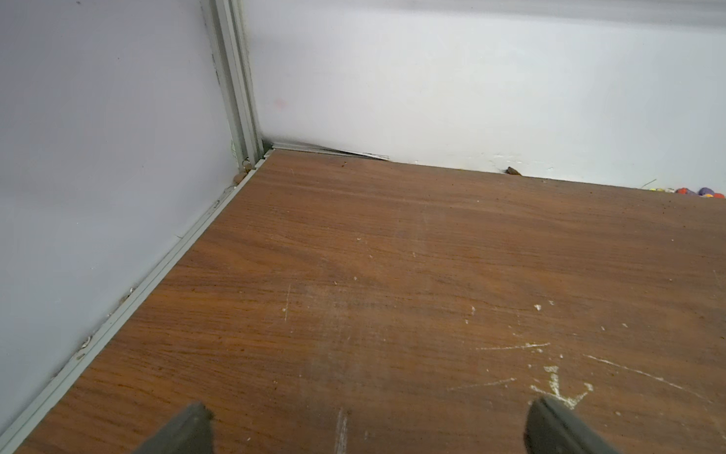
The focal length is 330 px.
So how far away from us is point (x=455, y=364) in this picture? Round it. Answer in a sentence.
Seen from the camera, point (x=455, y=364) lies at a depth of 0.22 m.

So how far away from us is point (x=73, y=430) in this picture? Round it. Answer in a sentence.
Point (x=73, y=430) lies at roughly 0.19 m from the camera.

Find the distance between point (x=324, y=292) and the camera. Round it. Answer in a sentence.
The depth of point (x=324, y=292) is 0.27 m.

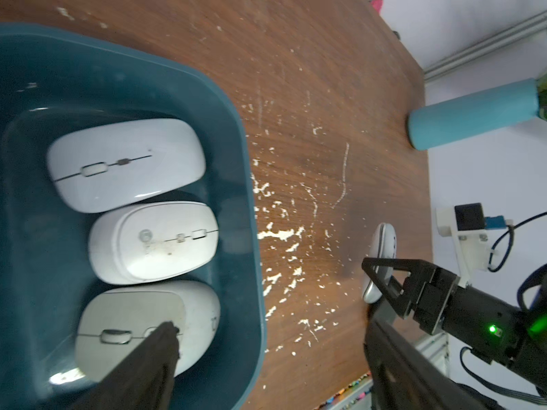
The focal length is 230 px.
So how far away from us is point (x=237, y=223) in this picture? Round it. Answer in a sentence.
Seen from the camera, point (x=237, y=223) lies at a depth of 0.20 m.

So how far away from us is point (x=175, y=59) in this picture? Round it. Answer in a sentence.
Point (x=175, y=59) lies at roughly 0.22 m from the camera.

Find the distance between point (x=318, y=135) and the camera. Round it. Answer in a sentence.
The depth of point (x=318, y=135) is 0.36 m.

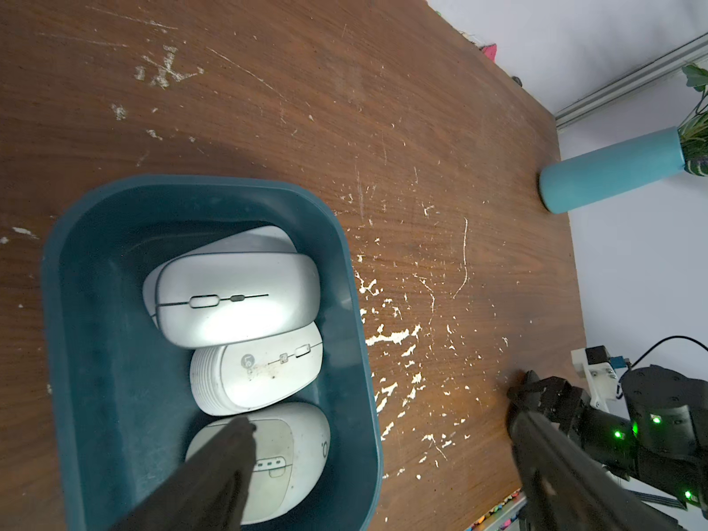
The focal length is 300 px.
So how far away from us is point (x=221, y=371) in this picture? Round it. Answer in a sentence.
Seen from the camera, point (x=221, y=371) lies at a depth of 0.21 m.

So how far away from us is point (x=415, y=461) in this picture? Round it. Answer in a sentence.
Point (x=415, y=461) lies at roughly 0.32 m from the camera.

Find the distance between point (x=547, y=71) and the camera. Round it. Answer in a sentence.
The depth of point (x=547, y=71) is 0.61 m.

